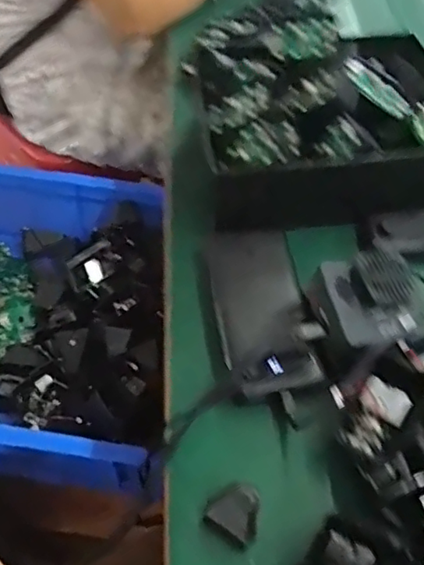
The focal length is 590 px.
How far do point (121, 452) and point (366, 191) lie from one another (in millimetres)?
360

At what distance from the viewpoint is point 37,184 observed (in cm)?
86.6

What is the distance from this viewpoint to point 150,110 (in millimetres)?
920

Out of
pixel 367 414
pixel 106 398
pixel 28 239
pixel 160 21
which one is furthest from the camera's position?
pixel 28 239

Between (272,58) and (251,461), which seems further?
(272,58)

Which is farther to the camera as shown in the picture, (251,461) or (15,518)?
(15,518)

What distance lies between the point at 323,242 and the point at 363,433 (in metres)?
0.200

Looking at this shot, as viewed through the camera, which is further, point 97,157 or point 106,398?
point 97,157

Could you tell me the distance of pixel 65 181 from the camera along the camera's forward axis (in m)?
0.857

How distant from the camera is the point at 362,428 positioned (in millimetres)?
414

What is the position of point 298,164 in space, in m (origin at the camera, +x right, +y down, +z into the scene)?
(0.074, -0.101, 0.501)

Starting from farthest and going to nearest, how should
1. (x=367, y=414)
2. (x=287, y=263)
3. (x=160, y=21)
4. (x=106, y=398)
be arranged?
(x=160, y=21), (x=106, y=398), (x=287, y=263), (x=367, y=414)

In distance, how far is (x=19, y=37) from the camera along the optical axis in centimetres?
84.4

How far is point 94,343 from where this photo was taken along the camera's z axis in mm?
755

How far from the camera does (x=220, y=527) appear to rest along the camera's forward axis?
1.318 ft

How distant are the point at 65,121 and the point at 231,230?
0.488m

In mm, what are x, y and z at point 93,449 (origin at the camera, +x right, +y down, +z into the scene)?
(-122, 172, 618)

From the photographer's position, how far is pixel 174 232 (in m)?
0.538

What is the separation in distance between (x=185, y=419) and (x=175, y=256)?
0.550ft

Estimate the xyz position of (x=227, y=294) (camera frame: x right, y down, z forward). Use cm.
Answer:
(1.3, 1.0, 47.9)

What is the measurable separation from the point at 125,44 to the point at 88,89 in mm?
91

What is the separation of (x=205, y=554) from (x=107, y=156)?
70.6cm

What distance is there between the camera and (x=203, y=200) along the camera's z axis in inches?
20.50
